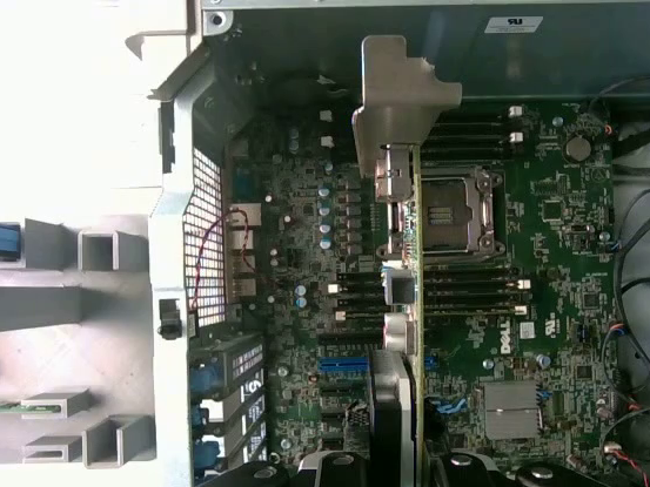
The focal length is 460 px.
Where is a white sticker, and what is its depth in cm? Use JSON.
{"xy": [515, 22], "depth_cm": 26.0}
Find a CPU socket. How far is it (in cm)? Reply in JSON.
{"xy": [451, 217], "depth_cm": 36.9}
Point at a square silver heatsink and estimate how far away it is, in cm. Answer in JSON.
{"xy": [513, 411], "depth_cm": 36.8}
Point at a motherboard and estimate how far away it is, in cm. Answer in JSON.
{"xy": [561, 247], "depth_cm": 37.3}
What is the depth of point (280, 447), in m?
0.371
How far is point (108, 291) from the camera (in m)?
0.383
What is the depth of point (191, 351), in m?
0.264
